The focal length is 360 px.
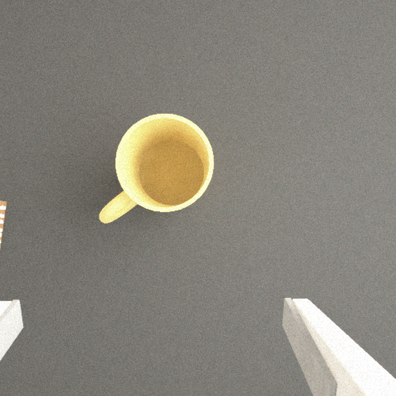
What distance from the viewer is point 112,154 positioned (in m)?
0.359

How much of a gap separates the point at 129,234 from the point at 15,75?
0.656 feet

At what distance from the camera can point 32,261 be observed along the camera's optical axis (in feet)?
1.171

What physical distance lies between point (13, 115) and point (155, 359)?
11.27 inches

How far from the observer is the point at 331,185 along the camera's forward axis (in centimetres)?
36.5

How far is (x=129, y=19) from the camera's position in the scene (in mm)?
360

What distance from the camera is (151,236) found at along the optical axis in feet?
1.181

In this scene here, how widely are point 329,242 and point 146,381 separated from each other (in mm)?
230

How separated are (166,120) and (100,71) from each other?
0.457ft

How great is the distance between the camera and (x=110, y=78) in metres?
0.360

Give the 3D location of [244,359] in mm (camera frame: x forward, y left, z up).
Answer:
(362, -46, -162)

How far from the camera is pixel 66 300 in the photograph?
14.08 inches

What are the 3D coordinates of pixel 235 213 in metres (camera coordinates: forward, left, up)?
(0.362, -0.037, -0.015)

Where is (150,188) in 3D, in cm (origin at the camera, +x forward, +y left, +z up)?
(35.6, 4.8, 0.9)

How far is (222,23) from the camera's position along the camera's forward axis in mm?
363

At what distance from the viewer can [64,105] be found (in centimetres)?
35.8

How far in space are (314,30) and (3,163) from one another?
342 mm

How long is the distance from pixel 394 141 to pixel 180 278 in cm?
25.4
